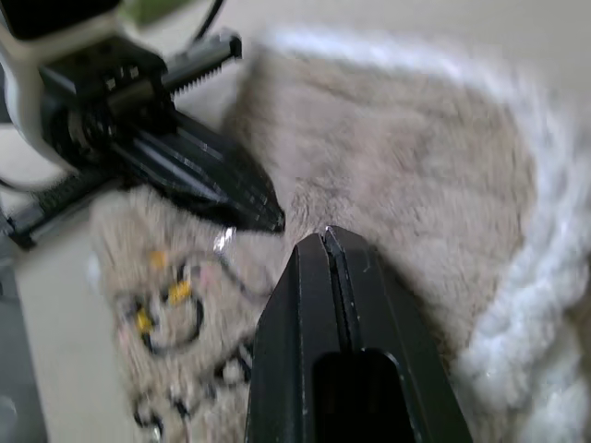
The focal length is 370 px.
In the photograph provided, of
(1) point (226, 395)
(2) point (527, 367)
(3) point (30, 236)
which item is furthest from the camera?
(3) point (30, 236)

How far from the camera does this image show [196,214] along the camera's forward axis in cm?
12.1

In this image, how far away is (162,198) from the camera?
132 mm

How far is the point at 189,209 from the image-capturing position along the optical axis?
0.12 m

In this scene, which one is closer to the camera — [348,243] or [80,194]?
[348,243]

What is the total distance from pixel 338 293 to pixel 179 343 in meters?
0.06

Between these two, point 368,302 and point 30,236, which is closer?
point 368,302

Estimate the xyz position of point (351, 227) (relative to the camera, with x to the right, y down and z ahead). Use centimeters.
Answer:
(1.6, 0.1, 9.7)

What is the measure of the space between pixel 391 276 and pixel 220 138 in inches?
3.06

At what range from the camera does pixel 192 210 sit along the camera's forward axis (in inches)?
4.68

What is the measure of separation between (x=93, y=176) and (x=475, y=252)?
133mm

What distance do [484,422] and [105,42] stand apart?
0.16 meters

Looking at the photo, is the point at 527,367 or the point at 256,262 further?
the point at 256,262

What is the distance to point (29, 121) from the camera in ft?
0.42

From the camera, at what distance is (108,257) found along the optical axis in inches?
4.85

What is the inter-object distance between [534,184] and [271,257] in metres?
0.07

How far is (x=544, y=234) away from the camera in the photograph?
0.07m

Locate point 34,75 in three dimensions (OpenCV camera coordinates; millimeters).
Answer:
(-86, -49, 121)

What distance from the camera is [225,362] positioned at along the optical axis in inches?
3.80

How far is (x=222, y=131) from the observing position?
0.15 metres

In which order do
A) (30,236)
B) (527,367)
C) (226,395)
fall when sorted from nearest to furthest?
(527,367)
(226,395)
(30,236)

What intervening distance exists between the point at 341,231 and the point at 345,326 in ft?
0.10

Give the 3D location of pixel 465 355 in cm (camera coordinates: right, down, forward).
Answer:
(3.4, 2.6, 7.1)
